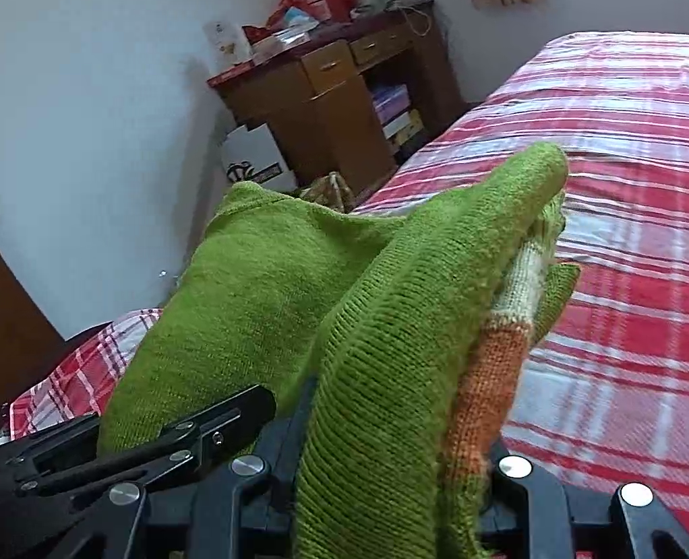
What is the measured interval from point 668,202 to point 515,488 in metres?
0.332

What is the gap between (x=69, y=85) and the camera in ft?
3.840

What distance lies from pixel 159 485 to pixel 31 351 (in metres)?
1.487

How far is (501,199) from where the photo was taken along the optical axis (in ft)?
0.351

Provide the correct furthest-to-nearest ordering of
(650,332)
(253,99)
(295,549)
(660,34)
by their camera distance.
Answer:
(253,99) > (660,34) > (650,332) > (295,549)

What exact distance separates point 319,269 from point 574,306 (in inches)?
6.60

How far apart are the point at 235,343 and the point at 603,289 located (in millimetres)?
231

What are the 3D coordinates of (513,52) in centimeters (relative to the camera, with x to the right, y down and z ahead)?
(82.3, -114.3, 172.2)

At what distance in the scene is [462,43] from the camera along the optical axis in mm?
1845

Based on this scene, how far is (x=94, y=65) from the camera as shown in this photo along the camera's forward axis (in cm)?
122.0

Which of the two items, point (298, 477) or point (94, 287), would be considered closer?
point (298, 477)

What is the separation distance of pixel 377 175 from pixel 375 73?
20.85 inches

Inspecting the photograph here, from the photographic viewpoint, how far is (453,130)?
56.1 centimetres

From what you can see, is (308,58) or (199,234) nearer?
(308,58)

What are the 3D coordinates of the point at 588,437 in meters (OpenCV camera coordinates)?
(0.124, 0.082, 0.176)

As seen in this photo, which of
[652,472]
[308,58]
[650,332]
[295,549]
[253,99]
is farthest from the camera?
[253,99]

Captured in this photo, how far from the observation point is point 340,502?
0.231 ft

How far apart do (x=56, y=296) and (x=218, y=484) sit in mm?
1597

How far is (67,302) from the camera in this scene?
51.56 inches

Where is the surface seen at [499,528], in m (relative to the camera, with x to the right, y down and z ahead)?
(0.029, 0.049, 0.066)

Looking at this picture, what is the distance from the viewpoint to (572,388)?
20.1 cm

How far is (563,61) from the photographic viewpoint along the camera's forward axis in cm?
70.7

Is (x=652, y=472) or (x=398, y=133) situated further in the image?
(x=398, y=133)
